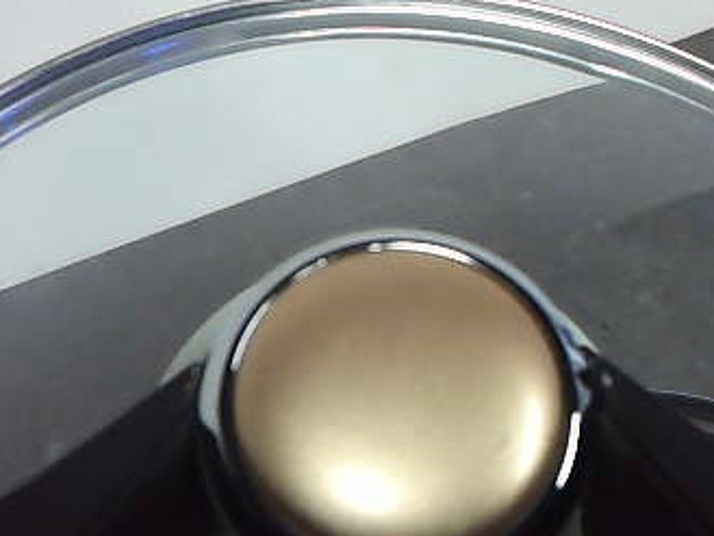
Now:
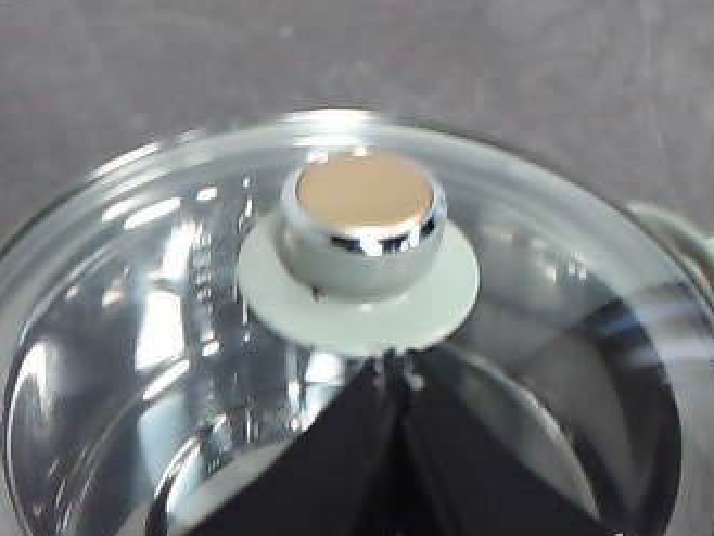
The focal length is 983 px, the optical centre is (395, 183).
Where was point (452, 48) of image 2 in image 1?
[689, 190]
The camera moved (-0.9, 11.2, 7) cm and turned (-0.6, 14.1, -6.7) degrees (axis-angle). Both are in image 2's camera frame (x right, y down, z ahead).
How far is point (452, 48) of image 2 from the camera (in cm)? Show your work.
In image 1: (689, 190)
Lens distortion: small
Corrected for the turn = (689, 190) rotated by (0.6, -14.1, 6.7) degrees = (437, 199)
Shift in y = 199 − 48 = 151 px
Pixels from centre = 199 − 183 = 16 px
Depth = (focal length × move down − pixels from centre × move ahead) ÷ shift = (983 × 11.2 − 16 × 7) ÷ 151 = (11009.6 − 112) ÷ 151 = 10897.6 ÷ 151 = 72.2 cm
